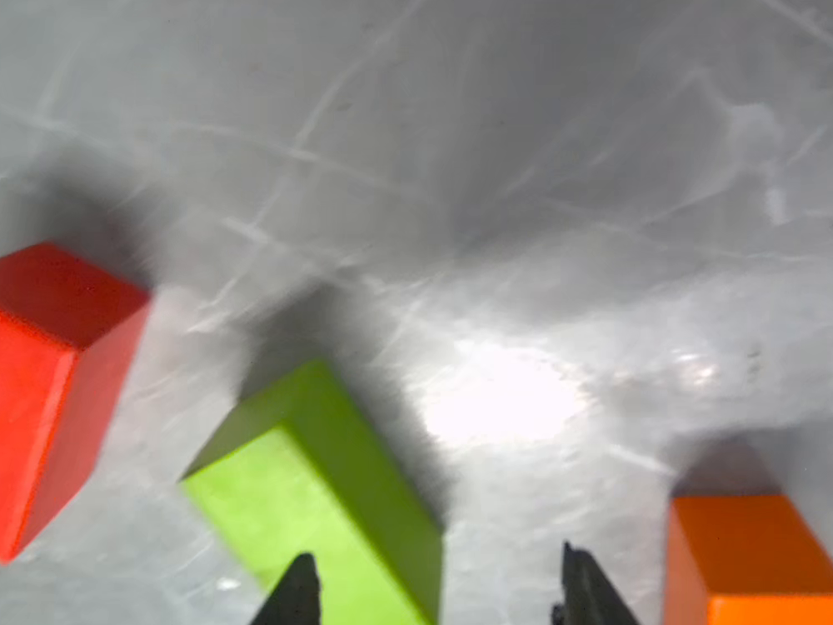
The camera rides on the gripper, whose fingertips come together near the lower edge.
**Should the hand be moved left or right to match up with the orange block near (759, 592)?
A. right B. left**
A

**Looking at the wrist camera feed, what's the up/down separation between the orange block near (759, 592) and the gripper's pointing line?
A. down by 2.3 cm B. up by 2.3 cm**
A

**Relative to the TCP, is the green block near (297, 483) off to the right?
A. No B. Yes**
A

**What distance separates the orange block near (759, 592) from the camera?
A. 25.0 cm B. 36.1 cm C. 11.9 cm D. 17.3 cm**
C

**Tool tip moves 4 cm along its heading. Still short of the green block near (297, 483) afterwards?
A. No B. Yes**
A

